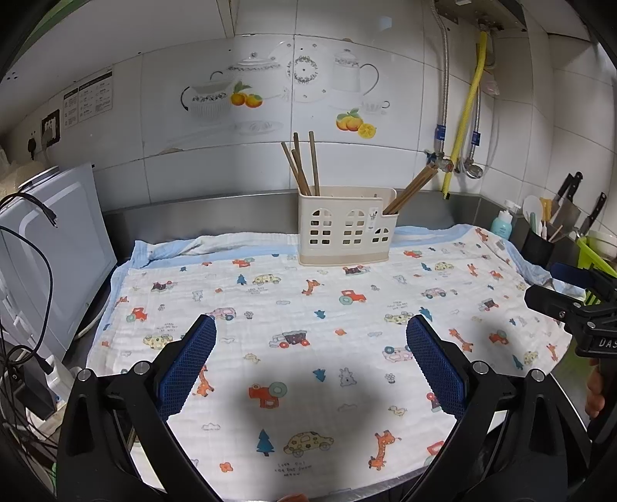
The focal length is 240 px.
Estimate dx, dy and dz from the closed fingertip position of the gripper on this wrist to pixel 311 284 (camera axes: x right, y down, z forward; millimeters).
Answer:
(1, 27, 288)

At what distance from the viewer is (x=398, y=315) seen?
0.353 m

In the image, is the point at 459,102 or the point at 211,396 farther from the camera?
the point at 459,102

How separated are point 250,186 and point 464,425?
524 mm

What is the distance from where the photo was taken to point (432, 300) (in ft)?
1.258

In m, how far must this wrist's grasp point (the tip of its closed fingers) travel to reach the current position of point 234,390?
0.191

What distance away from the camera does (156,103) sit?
1.132ft

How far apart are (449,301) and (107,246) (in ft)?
2.315

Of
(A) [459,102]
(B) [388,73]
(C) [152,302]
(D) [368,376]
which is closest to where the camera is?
(D) [368,376]

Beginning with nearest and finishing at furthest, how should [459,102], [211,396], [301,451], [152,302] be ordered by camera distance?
[301,451] < [211,396] < [152,302] < [459,102]

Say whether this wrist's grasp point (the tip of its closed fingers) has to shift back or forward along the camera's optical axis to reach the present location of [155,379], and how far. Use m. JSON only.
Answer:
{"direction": "back", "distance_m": 0.070}

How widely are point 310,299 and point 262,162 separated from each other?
0.993 ft

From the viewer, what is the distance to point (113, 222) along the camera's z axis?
1.362ft

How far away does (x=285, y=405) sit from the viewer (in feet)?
0.741

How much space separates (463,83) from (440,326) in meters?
0.658

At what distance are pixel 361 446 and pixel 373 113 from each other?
604 millimetres

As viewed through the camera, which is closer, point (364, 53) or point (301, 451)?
point (301, 451)

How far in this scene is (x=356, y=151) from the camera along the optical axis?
513 mm

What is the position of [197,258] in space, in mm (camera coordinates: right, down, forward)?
(-243, 20, 466)

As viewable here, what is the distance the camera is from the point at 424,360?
8.8 centimetres

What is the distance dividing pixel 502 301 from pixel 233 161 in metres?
0.643

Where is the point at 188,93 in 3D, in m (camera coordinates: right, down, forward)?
(-0.250, -0.316, 0.358)

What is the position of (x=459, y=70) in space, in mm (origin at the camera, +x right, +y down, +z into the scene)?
(421, -508, 430)

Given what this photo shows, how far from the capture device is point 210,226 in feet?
1.609

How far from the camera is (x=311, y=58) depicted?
0.379 m

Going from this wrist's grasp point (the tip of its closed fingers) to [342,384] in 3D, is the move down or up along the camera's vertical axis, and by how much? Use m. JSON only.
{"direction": "down", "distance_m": 0.128}

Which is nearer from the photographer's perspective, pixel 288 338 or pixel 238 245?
pixel 288 338
